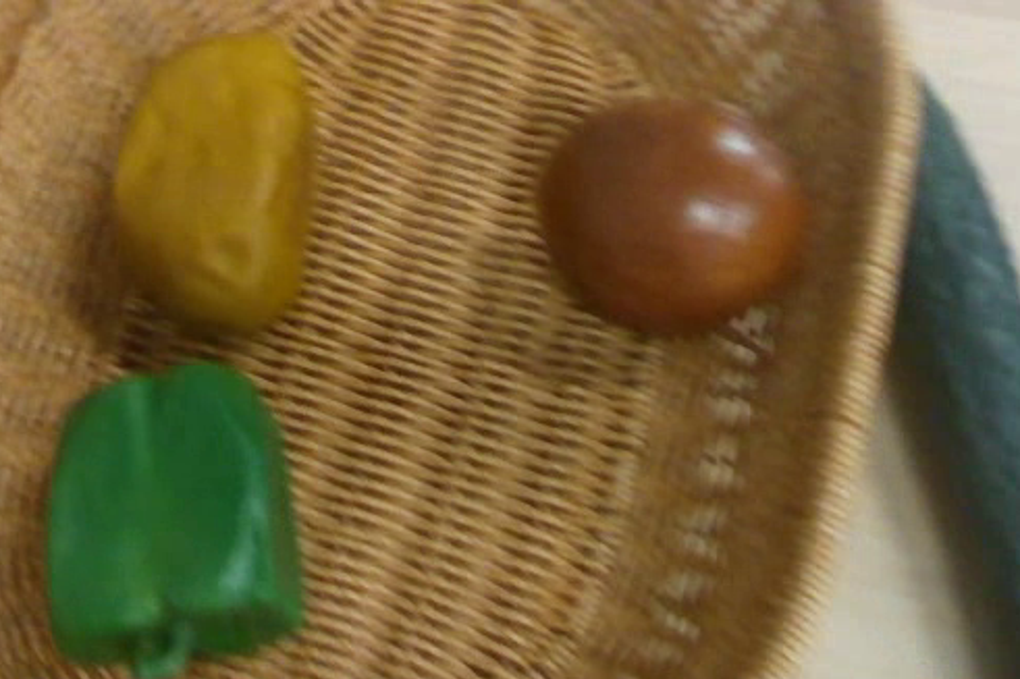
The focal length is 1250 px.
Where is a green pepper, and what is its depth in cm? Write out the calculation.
Pixel: (175, 565)
Opposite edges: (147, 376), (185, 664)
Size in the image = sqrt((185 - 147)^2 + (664 - 376)^2) = 290 px
True size: about 7.9 cm
Depth = focal length * true size / size in the image = 1250 * 7.9 / 290 = 34.1 cm
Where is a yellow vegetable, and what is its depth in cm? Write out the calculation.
Pixel: (212, 185)
Opposite edges: (117, 175), (310, 183)
Size in the image = sqrt((310 - 117)^2 + (183 - 175)^2) = 193 px
True size: about 5.6 cm
Depth = focal length * true size / size in the image = 1250 * 5.6 / 193 = 36.3 cm
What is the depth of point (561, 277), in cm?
40.4
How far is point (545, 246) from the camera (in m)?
0.378
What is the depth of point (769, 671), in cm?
30.5
